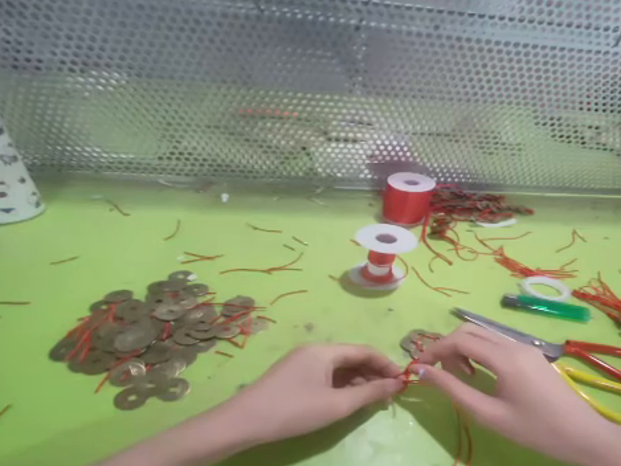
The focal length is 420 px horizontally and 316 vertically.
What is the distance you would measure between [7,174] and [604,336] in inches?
24.86

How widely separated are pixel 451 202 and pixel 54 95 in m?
0.597

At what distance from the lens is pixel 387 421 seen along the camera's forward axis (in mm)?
273

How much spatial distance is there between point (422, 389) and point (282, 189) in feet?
1.370

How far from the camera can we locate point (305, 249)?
0.484 meters

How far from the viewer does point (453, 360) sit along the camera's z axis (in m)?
0.274

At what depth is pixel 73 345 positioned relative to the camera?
346 millimetres

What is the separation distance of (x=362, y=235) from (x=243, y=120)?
0.404 m

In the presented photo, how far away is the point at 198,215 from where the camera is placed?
0.549 meters

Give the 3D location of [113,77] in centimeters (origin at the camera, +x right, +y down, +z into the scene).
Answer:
(-25.8, -27.4, 66.2)

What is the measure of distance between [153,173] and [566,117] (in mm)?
806

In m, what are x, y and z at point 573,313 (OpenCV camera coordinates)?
(0.267, 0.106, 0.377)

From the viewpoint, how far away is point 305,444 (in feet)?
0.857

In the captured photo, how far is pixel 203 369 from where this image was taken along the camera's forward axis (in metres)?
0.324

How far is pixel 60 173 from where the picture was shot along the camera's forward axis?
63.2 centimetres

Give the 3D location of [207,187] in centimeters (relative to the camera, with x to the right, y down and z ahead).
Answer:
(-13.6, -8.0, 62.2)

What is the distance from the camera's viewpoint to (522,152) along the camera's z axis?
2.622 ft
